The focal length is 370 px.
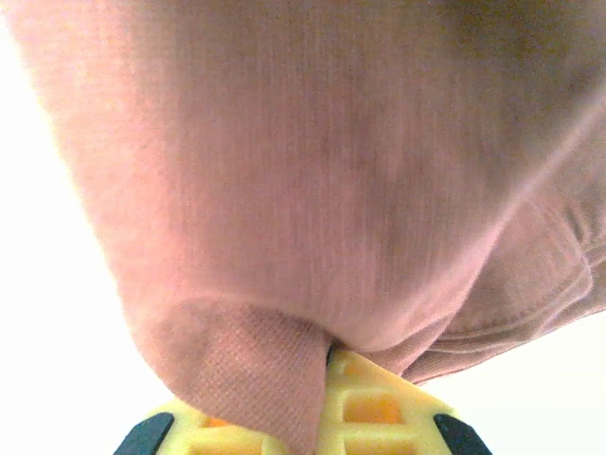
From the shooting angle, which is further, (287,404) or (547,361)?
(547,361)

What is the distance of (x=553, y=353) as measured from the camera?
16.8 centimetres

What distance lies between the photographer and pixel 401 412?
64 mm

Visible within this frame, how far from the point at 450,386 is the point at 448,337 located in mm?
33

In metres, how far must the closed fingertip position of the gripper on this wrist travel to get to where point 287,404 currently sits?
0.037

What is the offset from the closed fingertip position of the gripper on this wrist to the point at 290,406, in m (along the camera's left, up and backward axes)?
(0.003, 0.008, 0.036)

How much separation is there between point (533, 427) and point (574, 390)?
0.027m

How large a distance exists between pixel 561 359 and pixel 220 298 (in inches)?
6.99

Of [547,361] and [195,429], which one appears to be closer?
[195,429]

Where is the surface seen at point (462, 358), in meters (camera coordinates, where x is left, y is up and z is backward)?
(-0.061, -0.049, -0.142)

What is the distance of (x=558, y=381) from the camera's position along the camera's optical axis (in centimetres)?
17.5

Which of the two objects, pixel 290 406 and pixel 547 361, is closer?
pixel 290 406

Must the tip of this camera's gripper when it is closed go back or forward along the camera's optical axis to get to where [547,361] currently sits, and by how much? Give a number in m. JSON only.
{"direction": "forward", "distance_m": 0.075}

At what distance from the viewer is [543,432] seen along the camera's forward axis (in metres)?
0.183

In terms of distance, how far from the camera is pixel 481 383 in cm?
15.8

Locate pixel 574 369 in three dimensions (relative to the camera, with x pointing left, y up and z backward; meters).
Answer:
(-0.129, -0.066, -0.176)

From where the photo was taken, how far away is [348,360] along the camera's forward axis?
0.274ft

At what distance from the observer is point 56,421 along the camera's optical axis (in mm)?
112

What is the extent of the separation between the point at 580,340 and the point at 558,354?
0.50 inches

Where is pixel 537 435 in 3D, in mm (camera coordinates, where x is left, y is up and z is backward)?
(-116, -101, -182)

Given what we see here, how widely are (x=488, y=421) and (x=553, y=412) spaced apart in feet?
0.135

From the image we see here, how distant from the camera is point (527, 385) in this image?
169mm

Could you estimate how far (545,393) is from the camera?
17.5 centimetres

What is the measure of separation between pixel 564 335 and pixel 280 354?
162 millimetres
